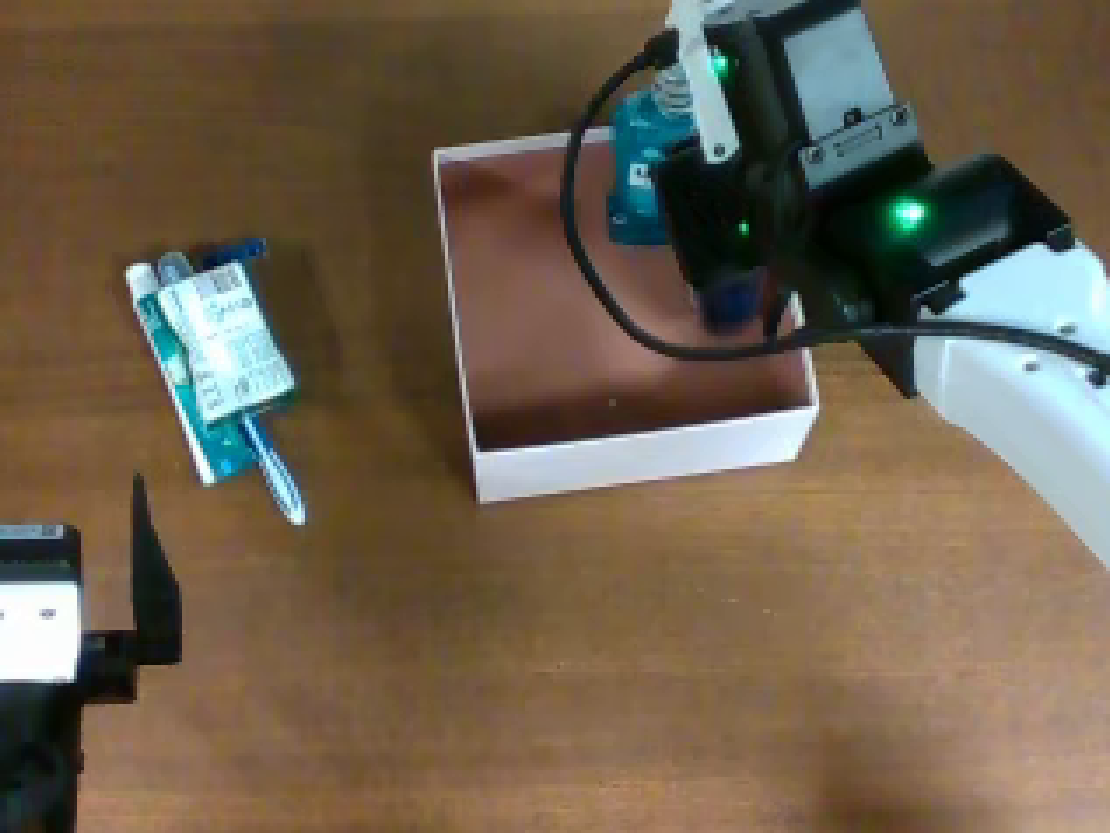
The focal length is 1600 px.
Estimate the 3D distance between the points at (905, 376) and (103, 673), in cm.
38.0
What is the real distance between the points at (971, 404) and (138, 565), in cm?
38.3
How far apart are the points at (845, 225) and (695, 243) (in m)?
0.169
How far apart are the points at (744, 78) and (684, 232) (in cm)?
12.5
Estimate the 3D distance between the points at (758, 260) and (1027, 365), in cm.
23.6
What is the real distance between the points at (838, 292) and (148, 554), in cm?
34.9
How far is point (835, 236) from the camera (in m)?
0.588
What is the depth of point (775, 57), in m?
0.609
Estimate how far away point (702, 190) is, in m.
0.734
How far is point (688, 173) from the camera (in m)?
0.731
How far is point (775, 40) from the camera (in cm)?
60.2
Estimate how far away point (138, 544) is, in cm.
73.8
